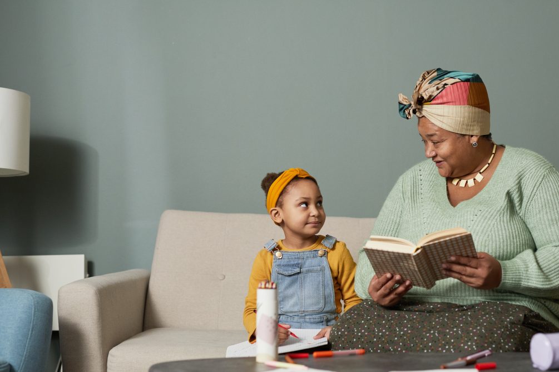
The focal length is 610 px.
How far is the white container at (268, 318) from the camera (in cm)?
114.0
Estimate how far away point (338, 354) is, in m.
1.23
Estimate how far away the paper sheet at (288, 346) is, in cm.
173.6
